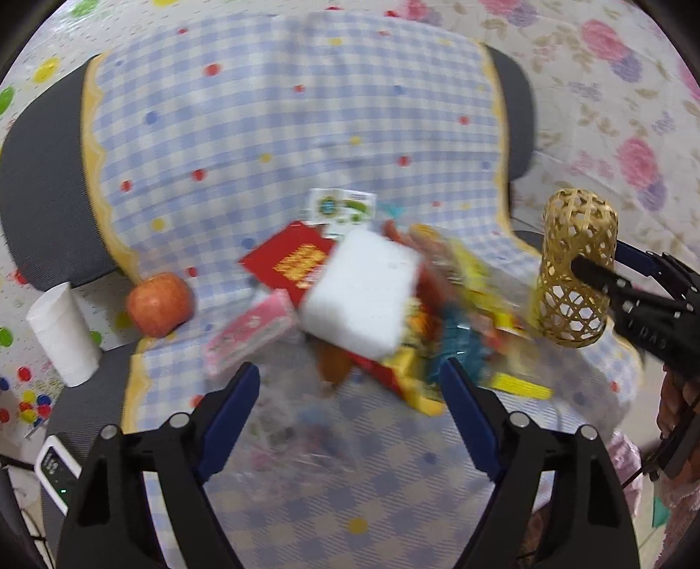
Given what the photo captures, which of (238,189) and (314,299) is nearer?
(314,299)

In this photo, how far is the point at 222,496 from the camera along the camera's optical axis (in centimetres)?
13.2

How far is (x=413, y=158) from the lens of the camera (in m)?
0.329

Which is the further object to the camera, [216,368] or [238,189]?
[238,189]

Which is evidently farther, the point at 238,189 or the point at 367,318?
the point at 238,189

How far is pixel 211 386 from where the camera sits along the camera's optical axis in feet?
0.679

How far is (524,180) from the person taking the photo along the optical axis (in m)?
0.514

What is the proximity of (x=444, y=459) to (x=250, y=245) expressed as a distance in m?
0.282

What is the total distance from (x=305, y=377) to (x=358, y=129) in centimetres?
27.1

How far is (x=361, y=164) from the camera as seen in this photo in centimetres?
30.8

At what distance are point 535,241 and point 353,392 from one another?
41.8cm

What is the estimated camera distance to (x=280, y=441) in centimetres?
16.2

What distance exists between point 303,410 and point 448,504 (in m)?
0.117

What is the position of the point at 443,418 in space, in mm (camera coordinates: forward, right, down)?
(176, 70, 98)

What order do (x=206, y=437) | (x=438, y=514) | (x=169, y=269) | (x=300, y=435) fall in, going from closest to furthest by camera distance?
(x=206, y=437) < (x=438, y=514) < (x=300, y=435) < (x=169, y=269)

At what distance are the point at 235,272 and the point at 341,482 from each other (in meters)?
0.258

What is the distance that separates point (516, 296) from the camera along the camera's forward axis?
0.951 ft

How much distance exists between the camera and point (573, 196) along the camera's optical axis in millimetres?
154

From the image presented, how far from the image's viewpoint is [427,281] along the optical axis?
0.215 meters

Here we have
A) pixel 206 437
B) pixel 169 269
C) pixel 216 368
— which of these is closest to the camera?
pixel 206 437

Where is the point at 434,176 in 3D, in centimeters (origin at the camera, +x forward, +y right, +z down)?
(35.4, 11.9, -15.4)

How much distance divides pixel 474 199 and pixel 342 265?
1.017 ft

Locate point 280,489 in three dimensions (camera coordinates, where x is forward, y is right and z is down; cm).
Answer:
(14.0, -4.7, 13.6)
